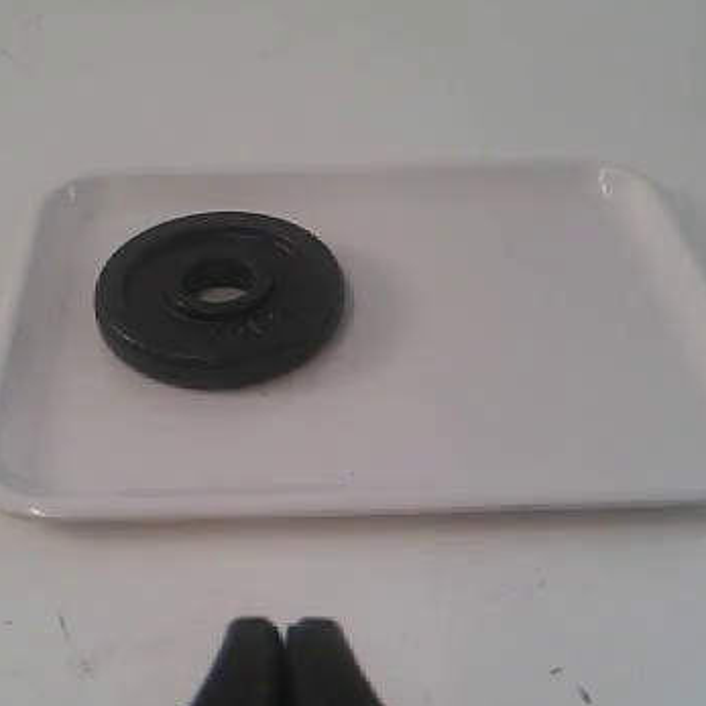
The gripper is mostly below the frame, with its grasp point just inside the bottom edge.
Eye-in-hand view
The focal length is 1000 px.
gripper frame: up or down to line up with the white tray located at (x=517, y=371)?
down

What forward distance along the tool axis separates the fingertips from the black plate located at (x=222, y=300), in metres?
0.261 m

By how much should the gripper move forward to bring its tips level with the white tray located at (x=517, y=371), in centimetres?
23.0 cm

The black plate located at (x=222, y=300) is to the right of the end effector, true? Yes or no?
no

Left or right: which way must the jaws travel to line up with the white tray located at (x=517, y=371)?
right

